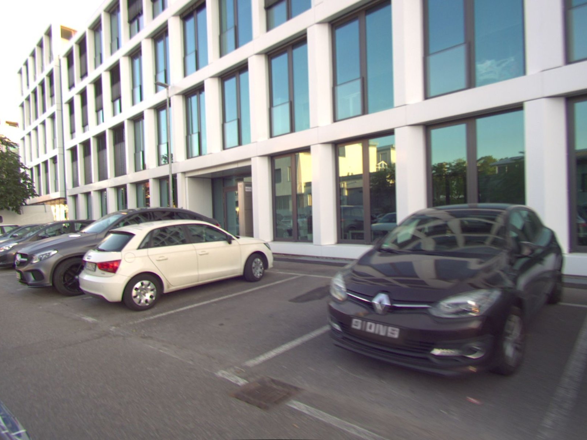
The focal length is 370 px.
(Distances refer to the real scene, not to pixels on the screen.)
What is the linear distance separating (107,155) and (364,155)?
17494 mm

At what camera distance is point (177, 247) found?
650cm

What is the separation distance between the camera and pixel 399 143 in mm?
9026

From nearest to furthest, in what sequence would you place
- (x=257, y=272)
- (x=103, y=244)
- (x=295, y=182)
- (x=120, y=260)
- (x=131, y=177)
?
(x=120, y=260) → (x=103, y=244) → (x=257, y=272) → (x=295, y=182) → (x=131, y=177)

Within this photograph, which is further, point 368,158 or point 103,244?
point 368,158

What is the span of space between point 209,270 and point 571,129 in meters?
7.29

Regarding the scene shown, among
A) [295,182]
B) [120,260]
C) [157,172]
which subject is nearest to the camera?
[120,260]

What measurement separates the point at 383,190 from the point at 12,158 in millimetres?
24167

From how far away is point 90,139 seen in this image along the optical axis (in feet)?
77.0

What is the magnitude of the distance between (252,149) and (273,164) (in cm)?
92

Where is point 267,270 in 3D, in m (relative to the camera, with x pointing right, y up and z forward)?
(-0.57, -1.08, 8.01)

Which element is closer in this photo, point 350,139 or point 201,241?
point 201,241

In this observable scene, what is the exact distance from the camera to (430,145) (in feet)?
29.1

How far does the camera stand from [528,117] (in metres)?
7.23

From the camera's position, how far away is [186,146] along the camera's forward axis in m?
16.3

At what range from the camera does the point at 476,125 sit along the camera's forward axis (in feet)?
26.9

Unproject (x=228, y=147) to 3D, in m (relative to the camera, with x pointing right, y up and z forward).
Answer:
(-2.49, 2.66, 13.80)

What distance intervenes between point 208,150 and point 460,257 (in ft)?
39.9

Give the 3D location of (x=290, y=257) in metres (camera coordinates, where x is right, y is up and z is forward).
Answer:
(-0.11, -1.15, 11.59)

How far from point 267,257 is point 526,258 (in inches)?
188

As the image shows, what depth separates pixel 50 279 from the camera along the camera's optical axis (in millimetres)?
7164

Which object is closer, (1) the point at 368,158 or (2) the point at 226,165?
(1) the point at 368,158

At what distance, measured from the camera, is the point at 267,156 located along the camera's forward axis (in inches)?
488
